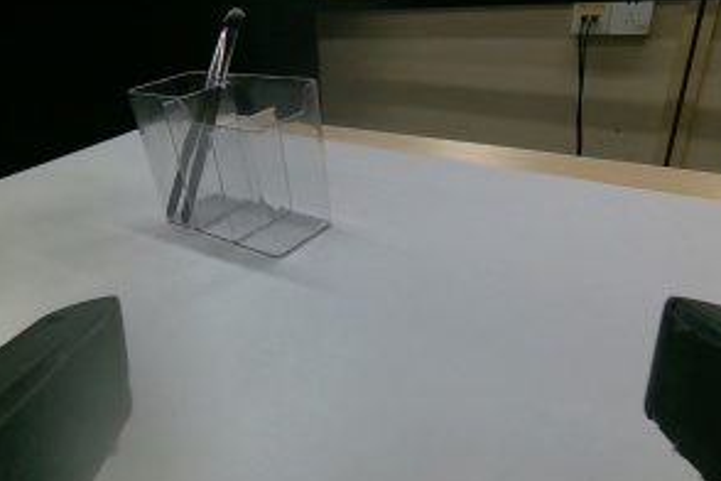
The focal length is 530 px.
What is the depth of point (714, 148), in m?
1.26
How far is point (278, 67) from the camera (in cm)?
129.2
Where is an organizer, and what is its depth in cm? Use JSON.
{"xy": [248, 170], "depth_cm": 32.0}
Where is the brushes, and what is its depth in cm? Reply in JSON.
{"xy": [209, 106], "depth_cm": 36.8}
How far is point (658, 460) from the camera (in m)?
0.19
